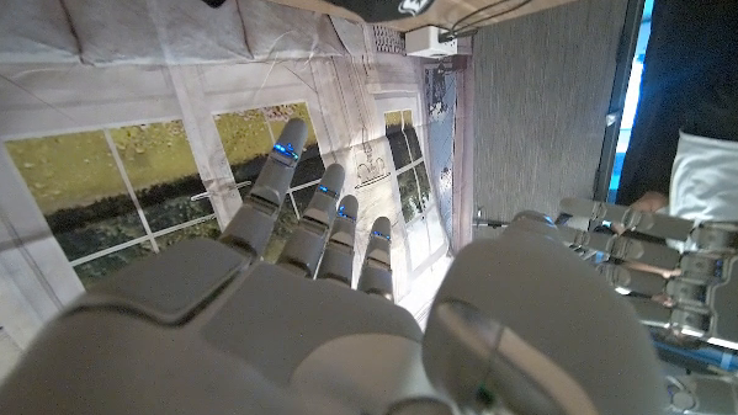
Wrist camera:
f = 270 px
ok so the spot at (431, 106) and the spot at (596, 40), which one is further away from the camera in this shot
The spot at (596, 40).
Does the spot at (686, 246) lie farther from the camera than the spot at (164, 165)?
No.
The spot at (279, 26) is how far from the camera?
43.9 centimeters.
